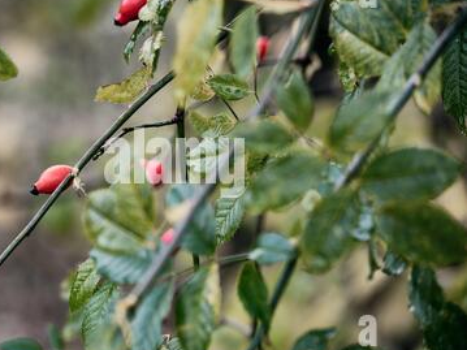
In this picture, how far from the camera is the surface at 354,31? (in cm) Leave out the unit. 38.6
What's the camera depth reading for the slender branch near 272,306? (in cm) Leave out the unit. 37.6
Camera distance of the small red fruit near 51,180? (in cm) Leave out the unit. 47.8
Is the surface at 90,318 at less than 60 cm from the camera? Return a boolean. true
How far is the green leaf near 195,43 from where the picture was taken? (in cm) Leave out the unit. 33.3
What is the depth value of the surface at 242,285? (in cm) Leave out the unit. 36.5
